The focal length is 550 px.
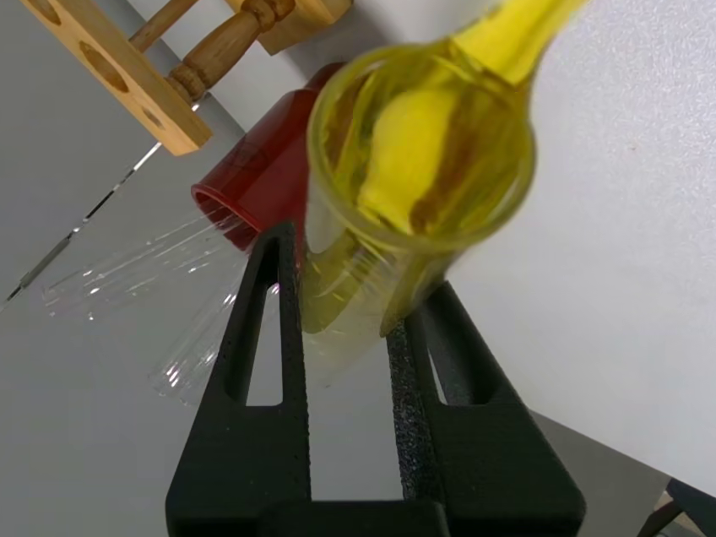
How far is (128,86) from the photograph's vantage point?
180 mm

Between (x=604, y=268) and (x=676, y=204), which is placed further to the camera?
(x=604, y=268)

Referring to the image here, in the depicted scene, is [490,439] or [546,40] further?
[546,40]

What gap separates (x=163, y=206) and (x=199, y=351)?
0.400ft

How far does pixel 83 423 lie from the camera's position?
0.396 m

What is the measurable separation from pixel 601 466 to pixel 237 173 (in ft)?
2.313

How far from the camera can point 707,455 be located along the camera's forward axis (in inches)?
13.67

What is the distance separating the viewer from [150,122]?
0.196m

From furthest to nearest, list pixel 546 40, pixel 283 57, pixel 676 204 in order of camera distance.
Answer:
pixel 283 57 → pixel 676 204 → pixel 546 40

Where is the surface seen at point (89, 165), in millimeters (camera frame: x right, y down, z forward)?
(-193, -74, 370)

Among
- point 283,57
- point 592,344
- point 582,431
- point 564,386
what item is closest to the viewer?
point 283,57

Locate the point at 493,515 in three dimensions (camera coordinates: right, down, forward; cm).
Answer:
(1.6, 3.0, 6.9)

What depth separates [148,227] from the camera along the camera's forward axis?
399 mm

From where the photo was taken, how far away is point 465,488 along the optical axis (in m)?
0.072

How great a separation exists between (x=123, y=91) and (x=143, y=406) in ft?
0.988

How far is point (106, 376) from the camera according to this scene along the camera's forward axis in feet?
1.311

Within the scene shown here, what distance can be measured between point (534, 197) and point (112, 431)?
0.351 m

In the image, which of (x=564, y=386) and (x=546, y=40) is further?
(x=564, y=386)

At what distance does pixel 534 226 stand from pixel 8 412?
14.62 inches

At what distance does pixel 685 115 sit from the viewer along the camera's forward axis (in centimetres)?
16.6

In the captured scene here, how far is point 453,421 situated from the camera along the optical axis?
0.081 metres

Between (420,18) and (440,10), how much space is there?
0.011m

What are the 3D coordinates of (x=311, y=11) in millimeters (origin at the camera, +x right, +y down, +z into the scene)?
(-18, -101, 211)
